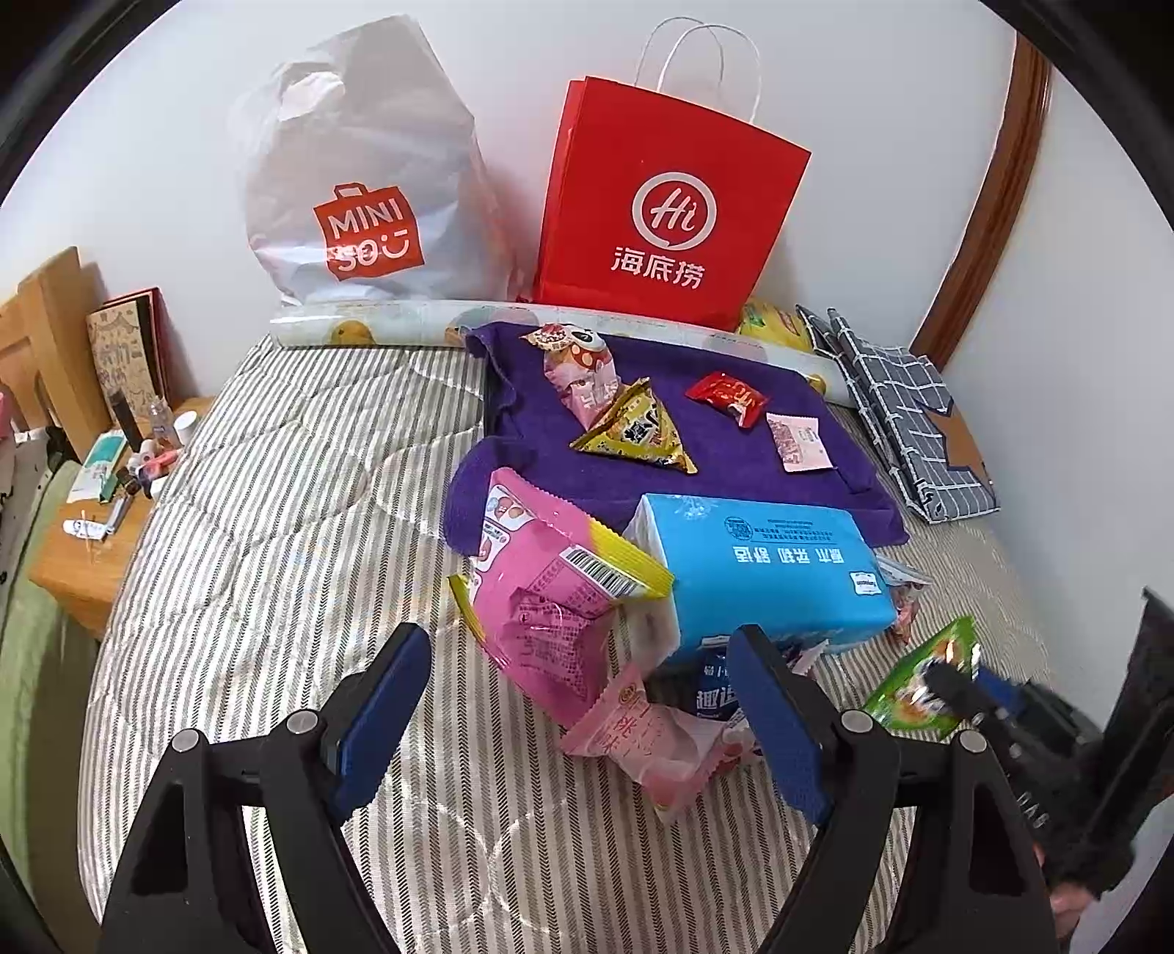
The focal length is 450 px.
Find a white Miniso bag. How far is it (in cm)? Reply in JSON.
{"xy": [368, 197], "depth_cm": 27.5}
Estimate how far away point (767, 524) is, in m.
0.233
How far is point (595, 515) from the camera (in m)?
0.248
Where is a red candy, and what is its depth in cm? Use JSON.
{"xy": [731, 395], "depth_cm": 38.2}
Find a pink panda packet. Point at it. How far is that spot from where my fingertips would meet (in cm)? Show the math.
Where the fingertips would meet: at (578, 627), depth: about 13.1 cm
Pink panda packet: at (540, 591), depth: about 18.4 cm
Ahead = object depth - fingertip depth = 18.4 - 13.1 = 5.3 cm
Right of the fingertips: about -1.6 cm
Down from the fingertips: about -0.1 cm
Straight-line distance = sqrt(ahead^2 + right^2 + down^2) = sqrt(5.3^2 + (-1.6)^2 + (-0.1)^2) = 5.5 cm
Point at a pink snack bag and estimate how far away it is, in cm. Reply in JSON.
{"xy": [670, 750], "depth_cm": 16.9}
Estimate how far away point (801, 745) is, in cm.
6.8
